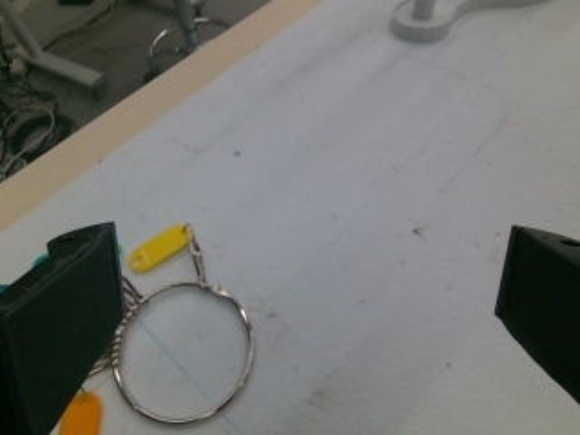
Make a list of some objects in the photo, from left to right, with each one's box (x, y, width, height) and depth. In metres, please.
- metal key ring: [112, 281, 144, 143]; 0.248 m
- yellow key tag: [129, 225, 61, 47]; 0.289 m
- office chair base: [145, 16, 85, 67]; 1.466 m

